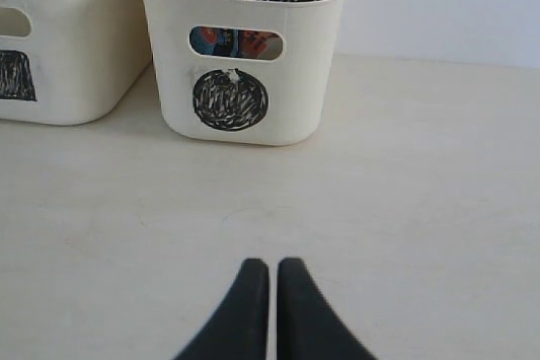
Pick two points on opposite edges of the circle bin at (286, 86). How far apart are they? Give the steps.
Actual span ≈ 15.6 cm
Opposite edges: (151, 41), (334, 41)
Apparent span = 334 − 151 = 183 px
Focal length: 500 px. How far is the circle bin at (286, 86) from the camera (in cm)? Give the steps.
Distance = focal length × actual span ÷ apparent span = 500 × 15.6 ÷ 183 = 42.6 cm
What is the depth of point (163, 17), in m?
0.40
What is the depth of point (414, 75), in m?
0.62
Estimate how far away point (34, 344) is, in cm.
29.7
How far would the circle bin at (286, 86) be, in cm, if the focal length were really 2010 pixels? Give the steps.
Distance = focal length × actual span ÷ apparent span = 2010 × 15.6 ÷ 183 = 171.3 cm
